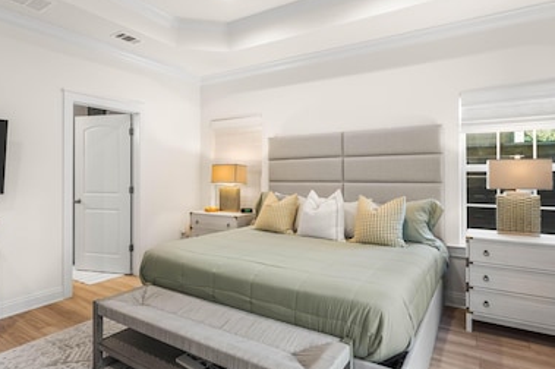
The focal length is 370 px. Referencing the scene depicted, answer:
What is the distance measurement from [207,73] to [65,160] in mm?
2236

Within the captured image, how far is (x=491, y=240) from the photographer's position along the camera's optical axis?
2929 millimetres

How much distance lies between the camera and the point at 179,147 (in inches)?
193

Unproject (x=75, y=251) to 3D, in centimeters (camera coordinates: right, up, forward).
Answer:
(-271, -88, 471)

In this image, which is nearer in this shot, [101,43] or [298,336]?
[298,336]

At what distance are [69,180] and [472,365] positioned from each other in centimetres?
372

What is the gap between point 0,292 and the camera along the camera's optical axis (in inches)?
120

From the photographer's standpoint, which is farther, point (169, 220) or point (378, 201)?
point (169, 220)

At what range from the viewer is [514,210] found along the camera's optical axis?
10.2 feet

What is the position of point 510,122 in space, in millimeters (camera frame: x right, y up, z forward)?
(2002, 548, 3360)

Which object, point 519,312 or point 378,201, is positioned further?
point 378,201

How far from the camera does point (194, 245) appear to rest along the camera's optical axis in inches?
114

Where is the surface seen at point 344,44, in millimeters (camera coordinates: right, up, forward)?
(690, 1489, 3934)

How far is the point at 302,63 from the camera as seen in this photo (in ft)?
14.3

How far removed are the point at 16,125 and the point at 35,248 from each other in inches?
45.3

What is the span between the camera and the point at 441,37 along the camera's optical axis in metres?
3.60

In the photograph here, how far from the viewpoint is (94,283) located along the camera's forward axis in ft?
13.5

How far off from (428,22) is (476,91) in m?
0.77

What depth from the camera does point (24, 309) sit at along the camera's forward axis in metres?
3.20

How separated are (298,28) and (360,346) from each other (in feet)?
9.64

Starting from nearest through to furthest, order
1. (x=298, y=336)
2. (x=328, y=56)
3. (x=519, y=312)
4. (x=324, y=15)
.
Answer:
(x=298, y=336), (x=519, y=312), (x=324, y=15), (x=328, y=56)

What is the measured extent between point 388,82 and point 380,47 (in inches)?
15.1

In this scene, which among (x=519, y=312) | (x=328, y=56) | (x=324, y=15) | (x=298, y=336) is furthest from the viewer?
(x=328, y=56)
